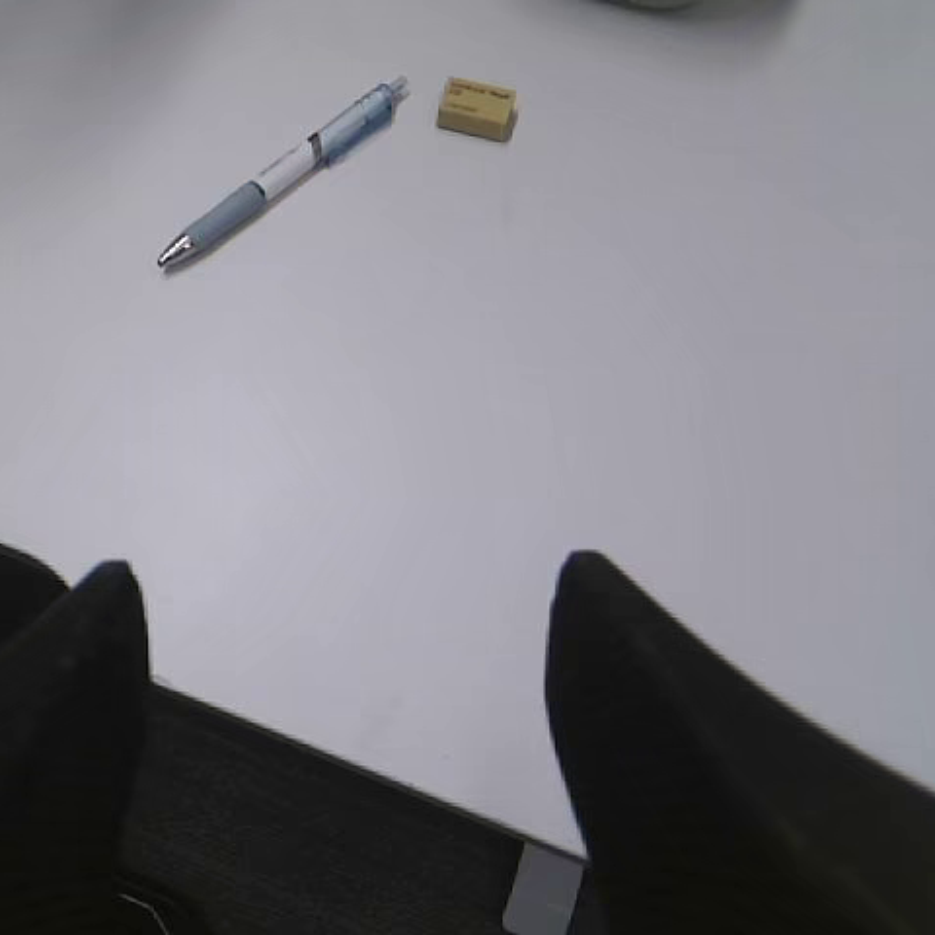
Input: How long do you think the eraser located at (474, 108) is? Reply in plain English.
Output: It's 1.3 inches long.
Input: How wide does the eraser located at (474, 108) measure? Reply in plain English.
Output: Just about 0.9 inches.
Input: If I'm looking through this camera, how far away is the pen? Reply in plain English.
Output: 16.7 inches.
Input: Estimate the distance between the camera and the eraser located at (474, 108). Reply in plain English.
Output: That's 16.7 inches.
